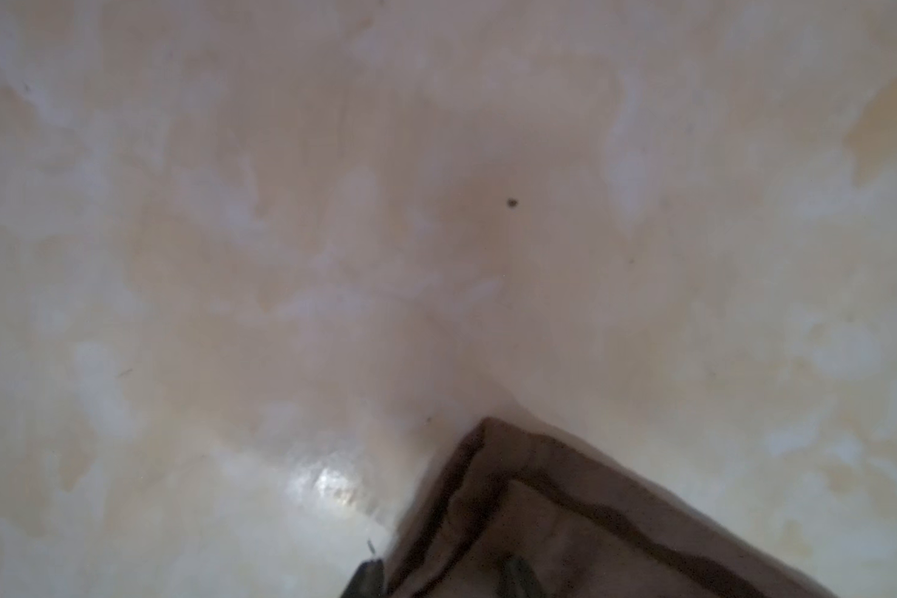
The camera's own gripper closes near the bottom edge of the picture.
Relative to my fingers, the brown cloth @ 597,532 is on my right.
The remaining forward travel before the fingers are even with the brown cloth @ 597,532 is 0.012 meters.
